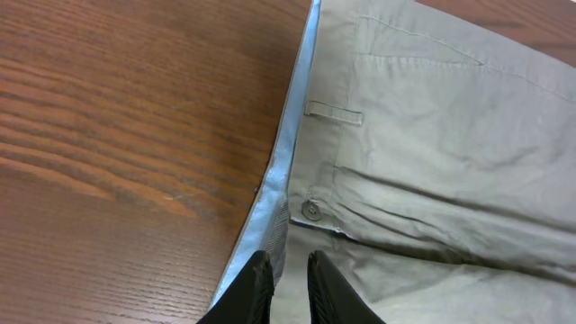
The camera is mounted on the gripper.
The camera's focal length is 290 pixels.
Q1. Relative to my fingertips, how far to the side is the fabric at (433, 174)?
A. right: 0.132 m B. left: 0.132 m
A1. A. right: 0.132 m

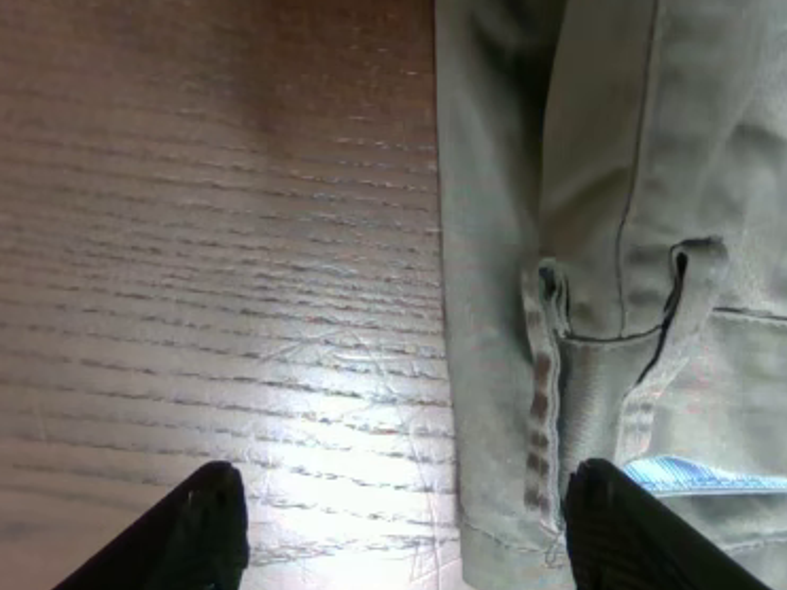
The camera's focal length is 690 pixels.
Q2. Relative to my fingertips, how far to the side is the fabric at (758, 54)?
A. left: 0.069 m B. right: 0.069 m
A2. B. right: 0.069 m

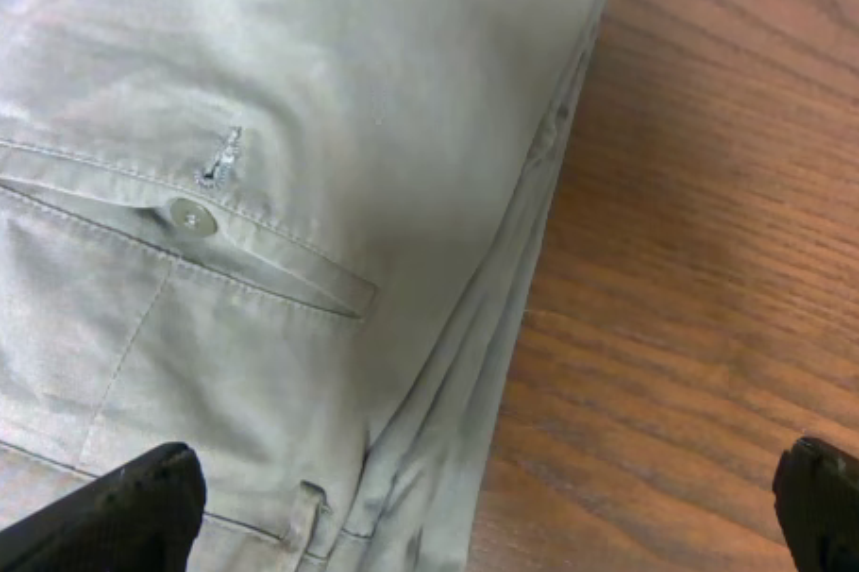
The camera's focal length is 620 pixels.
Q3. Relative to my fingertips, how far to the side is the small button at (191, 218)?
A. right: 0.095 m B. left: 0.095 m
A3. B. left: 0.095 m

